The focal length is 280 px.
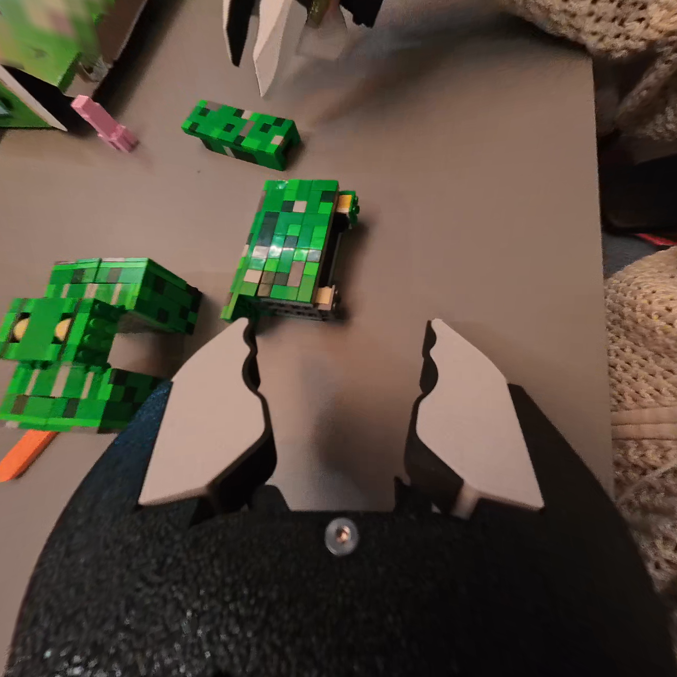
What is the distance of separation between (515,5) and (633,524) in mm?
338

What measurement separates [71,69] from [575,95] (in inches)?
16.28

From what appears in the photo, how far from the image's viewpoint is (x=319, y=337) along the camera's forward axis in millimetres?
182

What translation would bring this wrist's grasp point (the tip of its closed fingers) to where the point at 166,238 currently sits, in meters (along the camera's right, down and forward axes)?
(-0.139, -0.072, 0.085)

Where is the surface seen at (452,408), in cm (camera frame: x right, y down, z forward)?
(3.2, 2.0, 8.0)

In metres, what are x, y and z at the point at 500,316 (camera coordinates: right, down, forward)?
(0.094, -0.013, 0.165)

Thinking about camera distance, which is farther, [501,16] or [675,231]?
[675,231]

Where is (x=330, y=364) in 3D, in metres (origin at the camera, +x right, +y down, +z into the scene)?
(-0.005, 0.016, 0.175)

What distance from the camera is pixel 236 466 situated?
0.212 feet

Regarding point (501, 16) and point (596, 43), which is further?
point (501, 16)

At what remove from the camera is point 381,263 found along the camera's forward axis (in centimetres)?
18.8

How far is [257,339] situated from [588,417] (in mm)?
189

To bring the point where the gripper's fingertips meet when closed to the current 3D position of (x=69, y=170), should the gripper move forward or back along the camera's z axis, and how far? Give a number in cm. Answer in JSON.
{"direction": "forward", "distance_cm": 13.2}

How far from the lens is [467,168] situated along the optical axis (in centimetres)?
19.7

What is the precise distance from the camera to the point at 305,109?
0.241m

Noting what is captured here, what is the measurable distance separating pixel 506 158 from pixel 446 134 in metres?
0.046

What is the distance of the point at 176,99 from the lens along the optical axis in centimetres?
27.7

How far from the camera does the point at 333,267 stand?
0.614 feet

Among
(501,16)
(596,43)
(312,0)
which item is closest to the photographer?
(312,0)

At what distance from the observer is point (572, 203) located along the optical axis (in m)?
0.176

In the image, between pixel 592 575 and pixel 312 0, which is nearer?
pixel 592 575

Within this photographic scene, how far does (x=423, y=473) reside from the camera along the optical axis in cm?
7.1

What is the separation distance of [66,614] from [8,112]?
467mm

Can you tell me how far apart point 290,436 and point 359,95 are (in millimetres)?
271

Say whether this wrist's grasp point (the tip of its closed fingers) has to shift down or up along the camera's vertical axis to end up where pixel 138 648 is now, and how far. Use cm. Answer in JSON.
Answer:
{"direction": "down", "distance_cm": 5.1}

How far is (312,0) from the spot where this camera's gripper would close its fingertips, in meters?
0.187

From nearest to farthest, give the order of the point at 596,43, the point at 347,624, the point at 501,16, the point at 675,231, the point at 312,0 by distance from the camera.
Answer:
the point at 347,624, the point at 312,0, the point at 596,43, the point at 501,16, the point at 675,231
